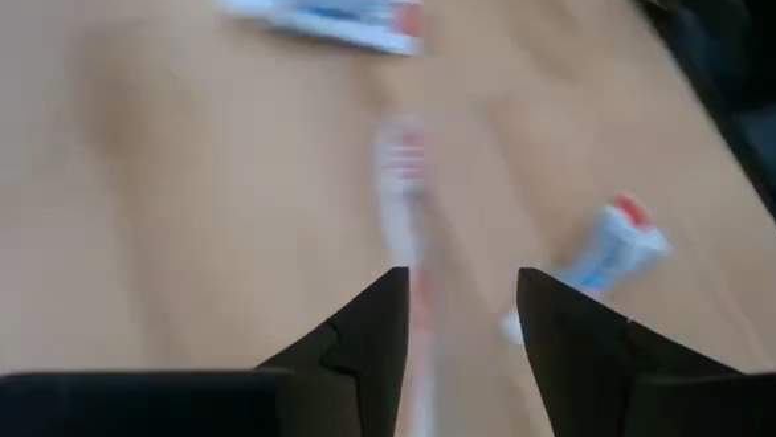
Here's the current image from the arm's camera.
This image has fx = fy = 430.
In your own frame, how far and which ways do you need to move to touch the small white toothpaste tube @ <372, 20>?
left: 4.1 cm, up: 7.6 cm, forward: 16.2 cm
